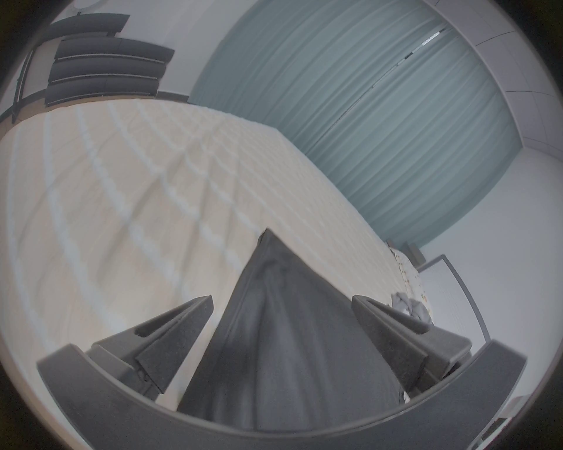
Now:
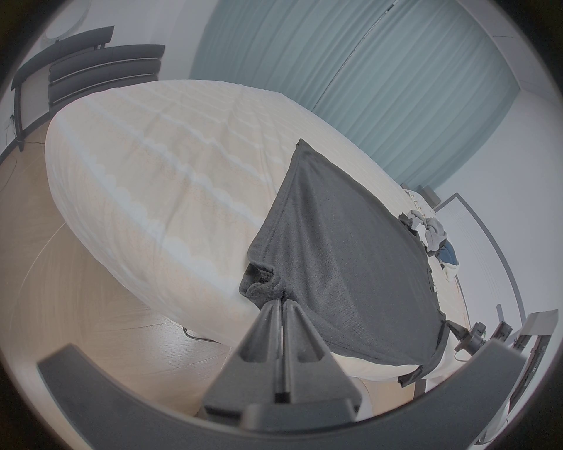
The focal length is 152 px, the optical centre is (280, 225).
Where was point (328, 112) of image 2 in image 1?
[324, 157]
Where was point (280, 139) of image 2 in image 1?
[231, 233]
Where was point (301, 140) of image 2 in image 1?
[267, 231]
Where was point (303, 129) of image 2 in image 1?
[283, 192]
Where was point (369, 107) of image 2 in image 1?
[367, 157]
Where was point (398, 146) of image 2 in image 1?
[390, 201]
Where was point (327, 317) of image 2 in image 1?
out of view
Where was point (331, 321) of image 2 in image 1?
out of view
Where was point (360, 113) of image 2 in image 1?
[357, 163]
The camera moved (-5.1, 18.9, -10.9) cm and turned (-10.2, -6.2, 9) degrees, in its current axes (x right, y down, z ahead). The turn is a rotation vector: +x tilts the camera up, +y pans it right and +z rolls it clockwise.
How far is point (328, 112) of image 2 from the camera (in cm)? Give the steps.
Match in image 1: (324, 157)
Lens distortion: too large to triangulate
Depth by eye ≈ 128.8 cm
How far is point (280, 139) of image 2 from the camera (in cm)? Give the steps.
Match in image 1: (231, 233)
Lens distortion: too large to triangulate
Depth by eye ≈ 34.1 cm
